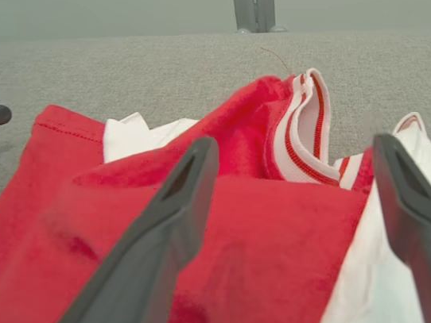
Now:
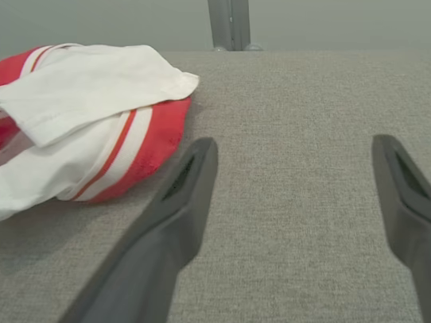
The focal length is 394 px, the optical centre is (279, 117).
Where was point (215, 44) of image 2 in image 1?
[239, 25]
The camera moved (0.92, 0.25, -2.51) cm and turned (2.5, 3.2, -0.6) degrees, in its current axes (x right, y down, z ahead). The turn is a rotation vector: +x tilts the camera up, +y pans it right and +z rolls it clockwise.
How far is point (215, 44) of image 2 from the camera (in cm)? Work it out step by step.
Same point in image 1: (239, 25)
Lens distortion: small
Corrected for the turn = (239, 25) rotated by (-2.5, -3.2, 0.6) degrees = (218, 42)
Parallax in x = 218 - 215 = 3 px, too small to triangulate
Depth ≈ 76.3 cm
